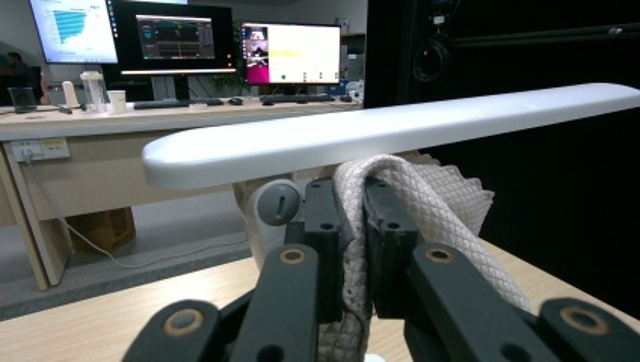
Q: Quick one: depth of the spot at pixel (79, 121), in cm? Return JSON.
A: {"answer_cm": 132.7}
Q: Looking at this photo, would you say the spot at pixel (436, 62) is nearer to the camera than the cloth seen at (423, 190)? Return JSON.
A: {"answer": false}
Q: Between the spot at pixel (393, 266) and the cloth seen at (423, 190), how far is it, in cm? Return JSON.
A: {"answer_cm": 4.3}
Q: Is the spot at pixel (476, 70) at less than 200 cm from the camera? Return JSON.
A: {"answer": true}
